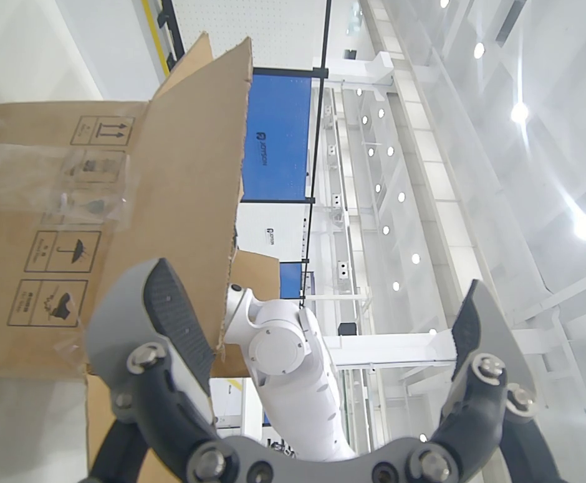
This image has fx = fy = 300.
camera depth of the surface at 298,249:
4.3 m.
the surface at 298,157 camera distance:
3.0 m.
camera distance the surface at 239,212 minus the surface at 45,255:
3.5 m.
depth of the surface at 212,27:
2.1 m.
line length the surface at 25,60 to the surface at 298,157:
2.8 m.
